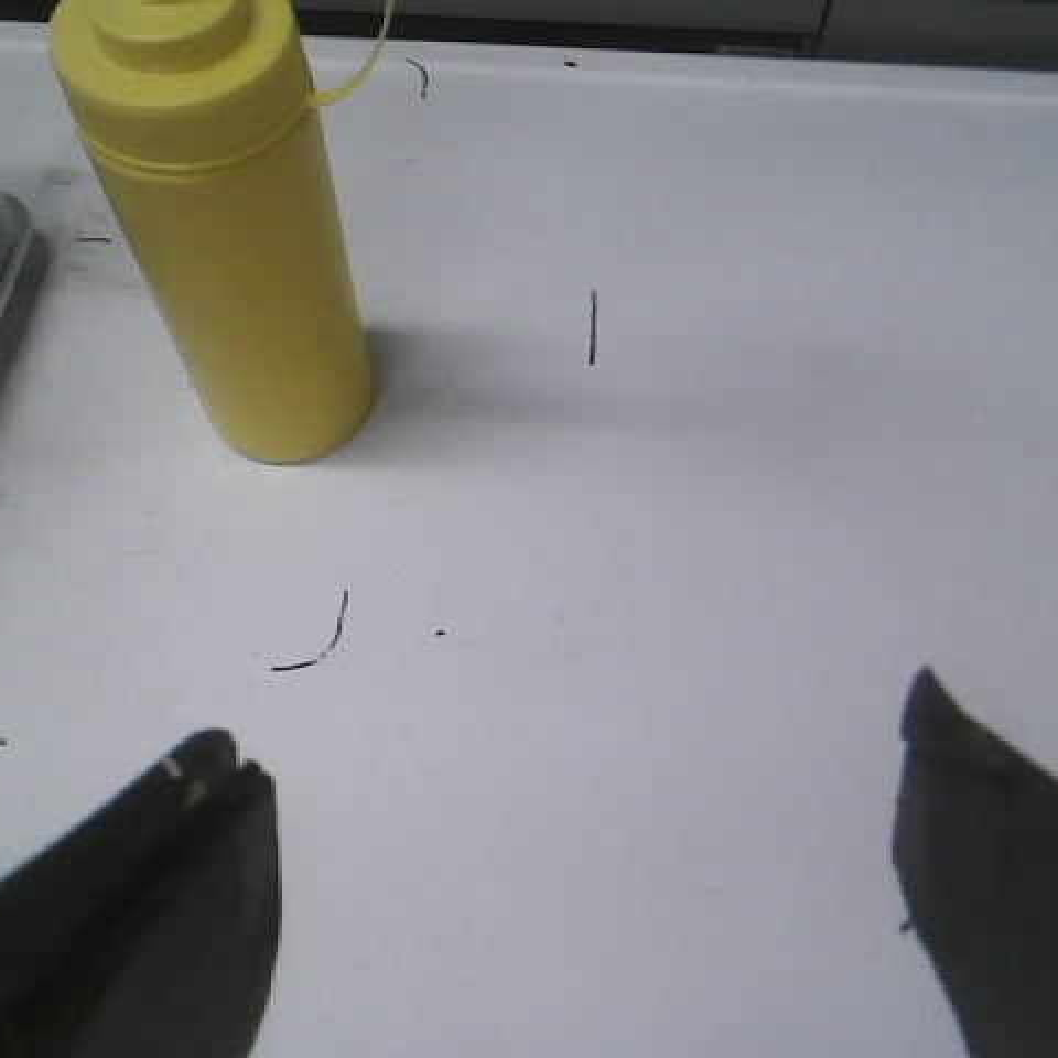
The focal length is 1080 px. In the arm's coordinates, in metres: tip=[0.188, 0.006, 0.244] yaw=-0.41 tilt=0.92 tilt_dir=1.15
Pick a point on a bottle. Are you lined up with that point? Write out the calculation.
Bottle: at (190, 93)
Where the gripper would land, going straight down: (577, 1042)
Gap right in the image ≈ -0.089 m
Gap up in the image ≈ 0.190 m
Image right, in the arm's axes = (cos(yaw), sin(yaw)) = (cos(-0.41), sin(-0.41)) = (0.917, -0.399)
Image up, in the arm's axes = (-sin(yaw), cos(yaw)) = (0.399, 0.917)
Move = gap right · image right + gap up · image up = -0.089 · (0.917, -0.399) + 0.190 · (0.399, 0.917) = (-0.006, 0.210) m
Target = tip + move = (0.188, 0.006) + (-0.006, 0.210) = (0.182, 0.216) m
Distance to move = √((-0.006)² + 0.210²) = 0.210 m
Lined up (within 0.02 m)? 0.210 ≥ 0.02, so no
